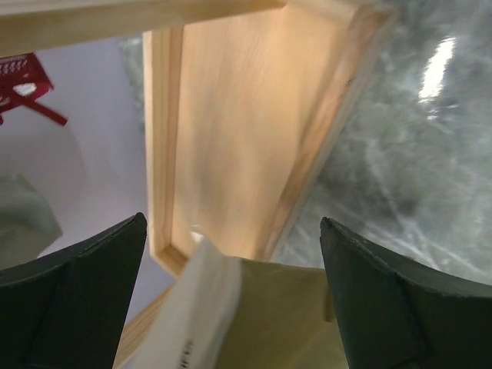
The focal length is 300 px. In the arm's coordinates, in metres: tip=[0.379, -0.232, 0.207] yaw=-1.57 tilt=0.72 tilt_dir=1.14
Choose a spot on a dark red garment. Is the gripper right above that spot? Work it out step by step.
Dark red garment: pixel (23, 72)
Where the gripper would land: (371, 113)
Error right in the picture ~ -0.259 m
Error up in the picture ~ 0.030 m
Picture right, in the arm's axes = (cos(yaw), sin(yaw)) = (cos(-1.57), sin(-1.57)) = (0.001, -1.000)
Picture up, in the arm's axes = (-sin(yaw), cos(yaw)) = (1.000, 0.001)
Move = error right * picture right + error up * picture up = -0.259 * (0.001, -1.000) + 0.030 * (1.000, 0.001) = (0.030, 0.259) m
Goal = tip + move = (0.379, -0.232) + (0.030, 0.259) = (0.409, 0.027) m
Length of the move = sqrt(0.030**2 + 0.259**2) = 0.261 m
Lined up (within 0.02 m)? 0.261 >= 0.02, so no
